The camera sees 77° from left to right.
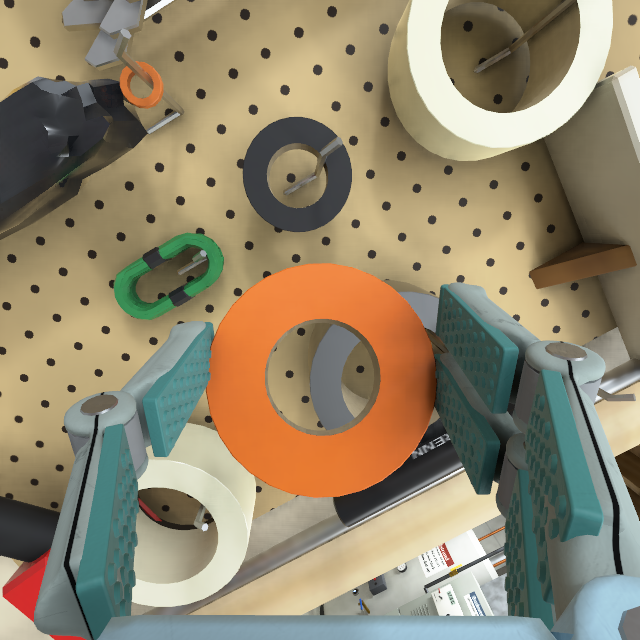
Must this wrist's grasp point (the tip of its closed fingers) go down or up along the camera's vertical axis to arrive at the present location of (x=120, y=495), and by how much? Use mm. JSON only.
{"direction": "down", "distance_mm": 18}

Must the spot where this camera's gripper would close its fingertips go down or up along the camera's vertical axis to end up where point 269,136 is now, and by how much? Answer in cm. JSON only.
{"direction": "up", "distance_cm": 11.8}

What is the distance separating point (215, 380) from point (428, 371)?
7.3 cm

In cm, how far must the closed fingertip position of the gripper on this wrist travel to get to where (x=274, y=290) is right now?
3.2

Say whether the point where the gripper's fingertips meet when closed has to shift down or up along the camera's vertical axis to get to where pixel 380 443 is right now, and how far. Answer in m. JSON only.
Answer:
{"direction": "down", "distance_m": 0.028}

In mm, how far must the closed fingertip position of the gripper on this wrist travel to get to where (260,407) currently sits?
27

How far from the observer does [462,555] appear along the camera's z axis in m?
3.144

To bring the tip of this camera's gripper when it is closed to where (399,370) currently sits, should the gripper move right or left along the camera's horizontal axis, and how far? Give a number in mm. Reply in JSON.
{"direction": "right", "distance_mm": 26}

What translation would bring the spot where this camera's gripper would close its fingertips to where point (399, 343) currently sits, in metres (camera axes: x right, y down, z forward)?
(0.026, -0.006, 0.011)

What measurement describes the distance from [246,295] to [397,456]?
0.248 ft

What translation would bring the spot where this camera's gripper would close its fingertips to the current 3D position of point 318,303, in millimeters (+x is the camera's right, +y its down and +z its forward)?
(-2, -20, 11)

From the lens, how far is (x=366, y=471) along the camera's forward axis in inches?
5.29

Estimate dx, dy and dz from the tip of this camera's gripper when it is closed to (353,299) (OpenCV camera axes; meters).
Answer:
(0.010, -0.021, 0.012)

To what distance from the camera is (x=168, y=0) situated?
0.233 m

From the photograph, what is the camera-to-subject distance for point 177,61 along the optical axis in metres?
0.265

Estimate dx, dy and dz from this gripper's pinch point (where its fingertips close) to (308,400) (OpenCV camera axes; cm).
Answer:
(-1.1, 5.1, 19.5)

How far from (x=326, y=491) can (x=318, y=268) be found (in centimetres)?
7.6

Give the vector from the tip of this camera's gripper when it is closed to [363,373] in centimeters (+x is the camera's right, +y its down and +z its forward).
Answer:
(3.3, 2.9, 19.2)

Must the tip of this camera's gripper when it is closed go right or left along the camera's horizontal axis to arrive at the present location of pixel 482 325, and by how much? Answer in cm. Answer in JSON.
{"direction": "right", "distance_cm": 4.0}

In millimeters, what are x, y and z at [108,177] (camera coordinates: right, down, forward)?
(-148, -99, 279)
